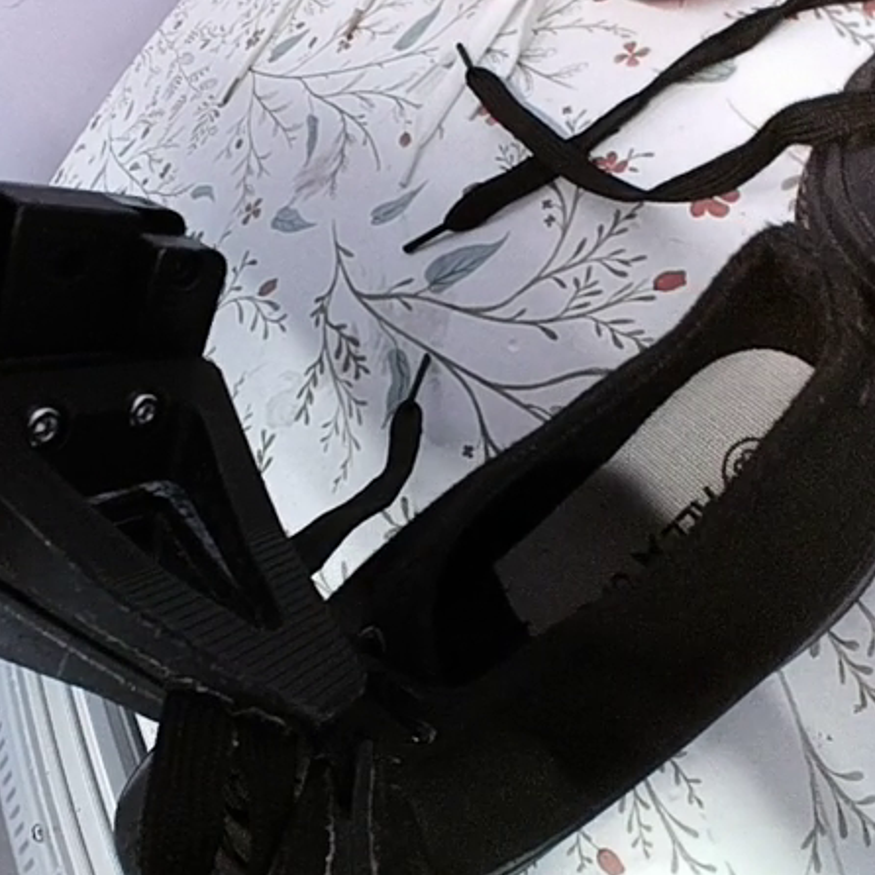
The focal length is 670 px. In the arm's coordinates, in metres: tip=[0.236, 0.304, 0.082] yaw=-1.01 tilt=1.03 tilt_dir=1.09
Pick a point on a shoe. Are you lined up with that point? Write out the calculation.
Shoe: at (518, 732)
Where the gripper would land if lowered straight down: (354, 785)
Gap right in the image ~ 0.015 m
Gap up in the image ~ 0.006 m
Image right, in the arm's axes = (cos(yaw), sin(yaw)) = (cos(-1.01), sin(-1.01)) = (0.532, -0.847)
Image up, in the arm's axes = (-sin(yaw), cos(yaw)) = (0.847, 0.532)
Move = gap right * image right + gap up * image up = 0.015 * (0.532, -0.847) + 0.006 * (0.847, 0.532) = (0.013, -0.010) m
Goal = tip + move = (0.236, 0.304) + (0.013, -0.010) = (0.249, 0.294) m
Length of the move = sqrt(0.013**2 + (-0.010)**2) = 0.016 m
Lined up (within 0.02 m)? 0.016 < 0.02, so yes
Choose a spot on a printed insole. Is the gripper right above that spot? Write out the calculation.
Printed insole: at (679, 462)
Where the gripper would land if lowered straight down: (354, 785)
Gap right in the image ~ 0.044 m
Gap up in the image ~ 0.057 m
Image right, in the arm's axes = (cos(yaw), sin(yaw)) = (cos(-1.01), sin(-1.01)) = (0.532, -0.847)
Image up, in the arm's axes = (-sin(yaw), cos(yaw)) = (0.847, 0.532)
Move = gap right * image right + gap up * image up = 0.044 * (0.532, -0.847) + 0.057 * (0.847, 0.532) = (0.072, -0.007) m
Goal = tip + move = (0.236, 0.304) + (0.072, -0.007) = (0.308, 0.297) m
Length of the move = sqrt(0.072**2 + (-0.007)**2) = 0.072 m
Lined up (within 0.02 m)? 0.072 >= 0.02, so no
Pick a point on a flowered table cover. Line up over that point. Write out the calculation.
Flowered table cover: at (819, 805)
Where the gripper would land if lowered straight down: (354, 785)
Gap right in the image ~ 0.064 m
Gap up in the image ~ -0.021 m
Image right, in the arm's axes = (cos(yaw), sin(yaw)) = (cos(-1.01), sin(-1.01)) = (0.532, -0.847)
Image up, in the arm's axes = (-sin(yaw), cos(yaw)) = (0.847, 0.532)
Move = gap right * image right + gap up * image up = 0.064 * (0.532, -0.847) + (-0.021) * (0.847, 0.532) = (0.016, -0.065) m
Goal = tip + move = (0.236, 0.304) + (0.016, -0.065) = (0.252, 0.239) m
Length of the move = sqrt(0.016**2 + (-0.065)**2) = 0.067 m
Already lined up (within 0.02 m)? 0.067 >= 0.02, so no
